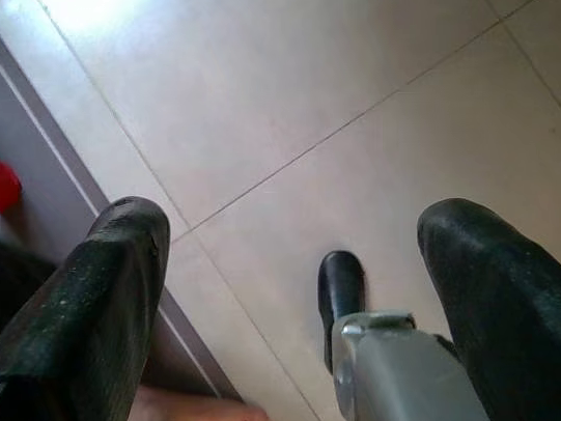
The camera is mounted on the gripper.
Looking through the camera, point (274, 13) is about 24.3 in away.
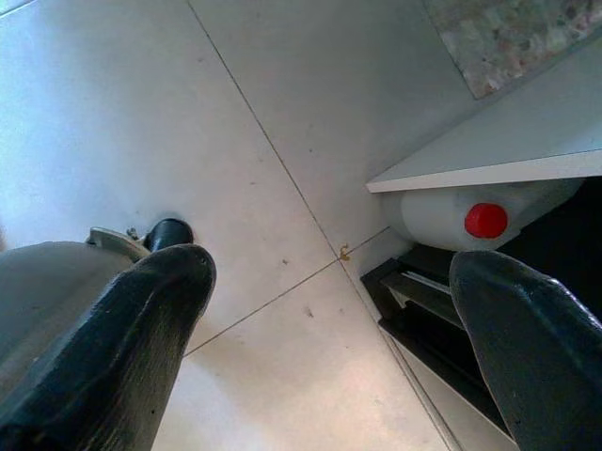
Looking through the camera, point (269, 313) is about 24.3 in away.
